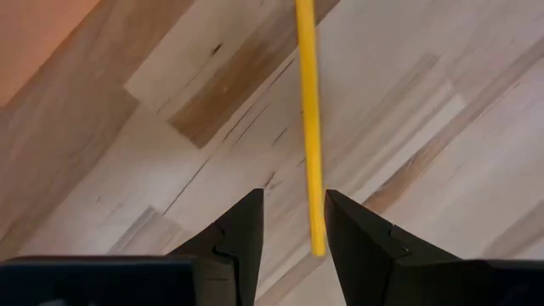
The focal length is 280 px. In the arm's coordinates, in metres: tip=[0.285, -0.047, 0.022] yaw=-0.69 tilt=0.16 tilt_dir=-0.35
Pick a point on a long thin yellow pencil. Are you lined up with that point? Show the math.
Long thin yellow pencil: pixel (307, 51)
Going straight down, the gripper lands at: (283, 172)
Offset right in the image ≈ 0.011 m
Offset up in the image ≈ 0.059 m
Image right, in the arm's axes = (cos(yaw), sin(yaw)) = (cos(-0.69), sin(-0.69)) = (0.771, -0.637)
Image up, in the arm's axes = (-sin(yaw), cos(yaw)) = (0.637, 0.771)
Move = offset right × image right + offset up × image up = 0.011 × (0.771, -0.637) + 0.059 × (0.637, 0.771) = (0.046, 0.038) m
Goal = tip + move = (0.285, -0.047) + (0.046, 0.038) = (0.331, -0.009) m
Length of the move = √(0.046² + 0.038²) = 0.060 m
Lined up (within 0.02 m)? 0.060 ≥ 0.02, so no
